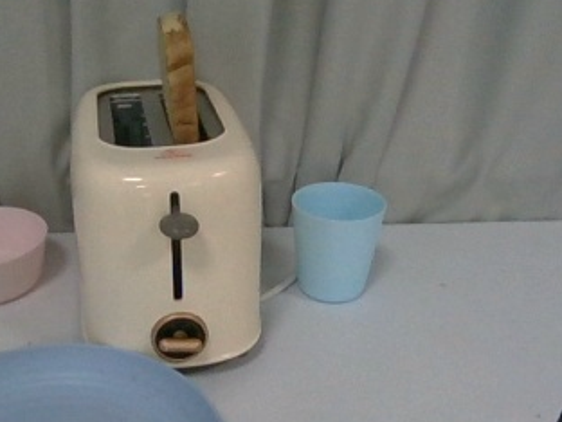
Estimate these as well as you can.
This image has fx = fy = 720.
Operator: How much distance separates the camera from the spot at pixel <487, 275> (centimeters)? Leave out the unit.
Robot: 68.0
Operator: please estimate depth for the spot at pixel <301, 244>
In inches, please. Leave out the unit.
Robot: 24.0
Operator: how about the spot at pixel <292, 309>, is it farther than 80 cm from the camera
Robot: No.
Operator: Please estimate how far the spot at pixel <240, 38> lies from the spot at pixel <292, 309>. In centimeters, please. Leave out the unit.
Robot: 23.1
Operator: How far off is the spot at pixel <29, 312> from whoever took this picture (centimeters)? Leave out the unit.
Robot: 57.9
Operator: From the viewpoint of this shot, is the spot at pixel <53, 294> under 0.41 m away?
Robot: No.
